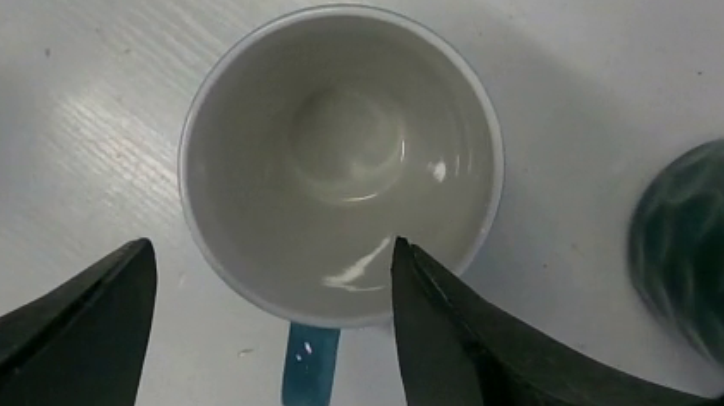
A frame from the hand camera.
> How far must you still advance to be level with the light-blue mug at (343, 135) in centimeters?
10.4
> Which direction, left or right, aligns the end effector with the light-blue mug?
right
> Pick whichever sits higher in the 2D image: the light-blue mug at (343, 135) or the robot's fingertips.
the light-blue mug at (343, 135)
